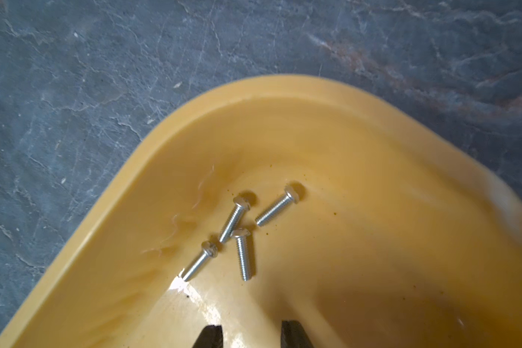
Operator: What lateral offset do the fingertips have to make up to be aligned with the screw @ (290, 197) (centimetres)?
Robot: Right: 1.8 centimetres
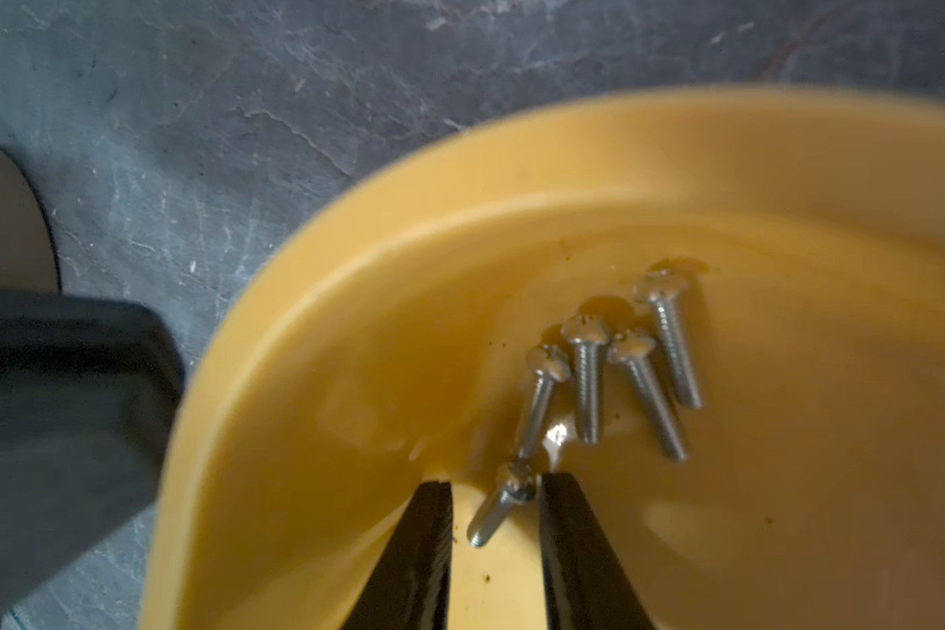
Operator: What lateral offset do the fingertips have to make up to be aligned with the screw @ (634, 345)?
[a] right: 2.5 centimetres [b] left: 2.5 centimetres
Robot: a
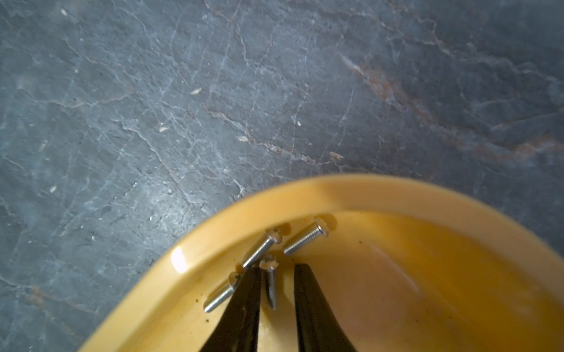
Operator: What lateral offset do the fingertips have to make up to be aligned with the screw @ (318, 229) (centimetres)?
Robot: Right: 1.8 centimetres
